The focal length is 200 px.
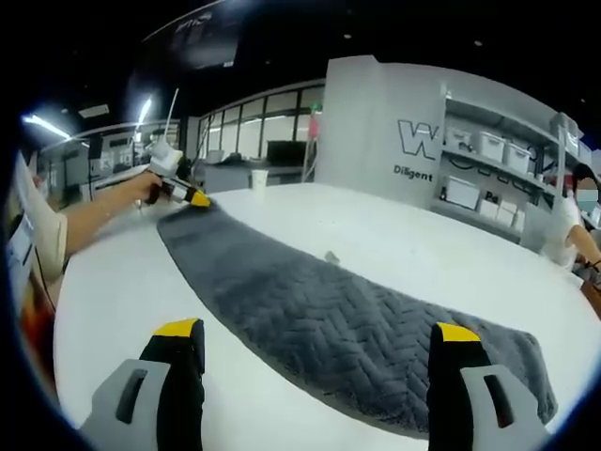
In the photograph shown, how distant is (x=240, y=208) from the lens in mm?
553

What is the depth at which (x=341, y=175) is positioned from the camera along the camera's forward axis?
2.725m

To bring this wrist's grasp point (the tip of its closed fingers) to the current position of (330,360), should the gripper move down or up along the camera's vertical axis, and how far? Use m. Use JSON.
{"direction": "down", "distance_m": 0.049}

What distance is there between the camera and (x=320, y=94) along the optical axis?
10.057 feet

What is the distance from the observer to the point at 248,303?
197 mm

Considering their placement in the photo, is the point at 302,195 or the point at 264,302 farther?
the point at 302,195

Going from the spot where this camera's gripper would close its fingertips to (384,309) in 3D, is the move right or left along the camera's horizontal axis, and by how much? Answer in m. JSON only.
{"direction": "right", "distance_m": 0.072}

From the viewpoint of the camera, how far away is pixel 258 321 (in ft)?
0.575

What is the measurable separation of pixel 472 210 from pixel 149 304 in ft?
7.859

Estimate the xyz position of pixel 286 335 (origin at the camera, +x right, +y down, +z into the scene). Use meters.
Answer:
(-0.022, 0.092, 0.163)

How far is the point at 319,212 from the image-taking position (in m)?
0.582

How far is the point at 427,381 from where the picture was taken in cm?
11.2

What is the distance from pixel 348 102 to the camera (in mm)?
2330

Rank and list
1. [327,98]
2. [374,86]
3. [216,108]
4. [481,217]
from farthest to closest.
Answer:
1. [216,108]
2. [327,98]
3. [374,86]
4. [481,217]

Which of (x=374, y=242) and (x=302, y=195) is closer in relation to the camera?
(x=374, y=242)

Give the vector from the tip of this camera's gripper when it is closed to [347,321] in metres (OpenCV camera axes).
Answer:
(0.026, 0.033, 0.058)

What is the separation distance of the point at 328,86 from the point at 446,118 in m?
1.732

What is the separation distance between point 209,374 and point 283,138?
14.088ft

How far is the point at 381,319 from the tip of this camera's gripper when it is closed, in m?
0.095

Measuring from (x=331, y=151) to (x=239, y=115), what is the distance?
3417 millimetres

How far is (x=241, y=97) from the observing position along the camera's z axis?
3.816 metres

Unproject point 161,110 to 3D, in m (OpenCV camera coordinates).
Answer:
(-4.272, -3.545, 3.620)

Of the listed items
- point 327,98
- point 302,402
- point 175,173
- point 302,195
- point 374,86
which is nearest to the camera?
point 302,402

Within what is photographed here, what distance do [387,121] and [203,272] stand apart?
2759mm

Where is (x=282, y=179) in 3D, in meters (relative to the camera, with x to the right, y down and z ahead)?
(-0.413, -0.769, 2.725)

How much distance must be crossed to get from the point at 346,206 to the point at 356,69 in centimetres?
271.3

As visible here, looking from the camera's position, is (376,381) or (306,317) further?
(306,317)
